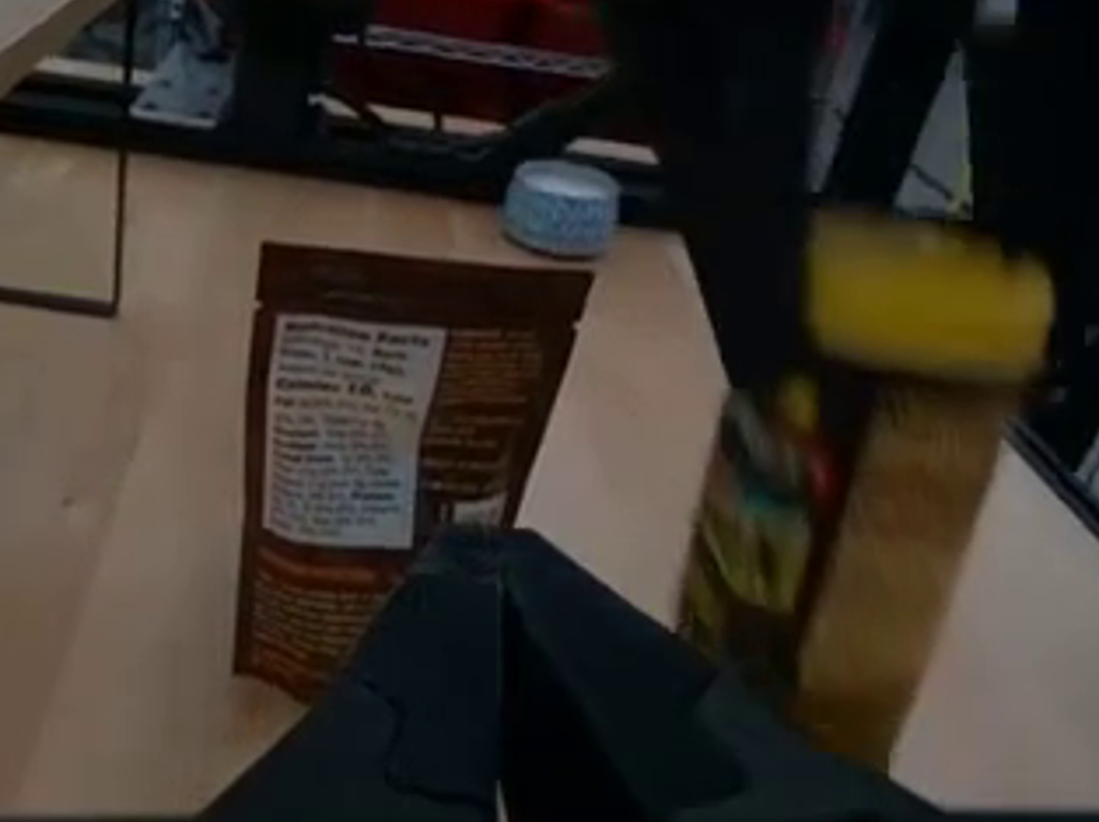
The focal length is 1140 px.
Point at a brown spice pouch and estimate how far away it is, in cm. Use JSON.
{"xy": [411, 351], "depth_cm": 27.4}
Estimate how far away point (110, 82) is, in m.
0.744
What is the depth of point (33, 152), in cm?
65.6
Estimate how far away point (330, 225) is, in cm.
62.7
